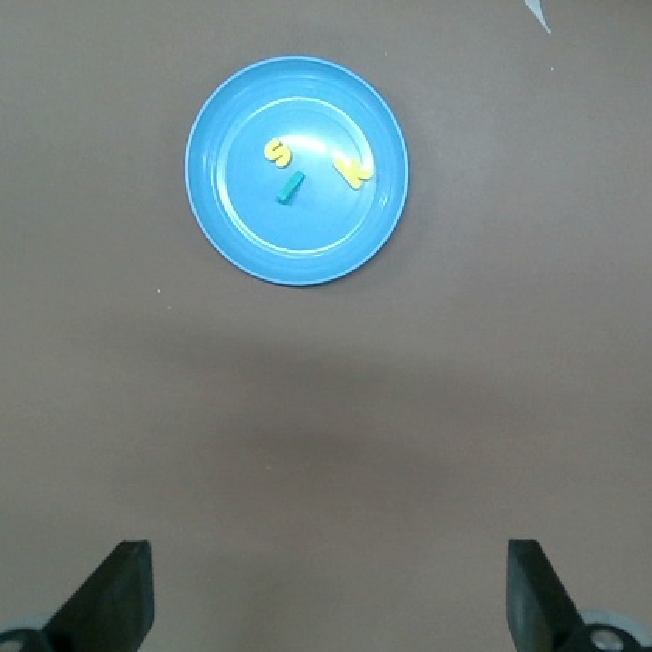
Let's figure out how wide the blue plate @ (258, 232) is.
Probably around 7.8 inches.
distance camera the blue plate @ (258, 232)
Maybe 21.8 inches.
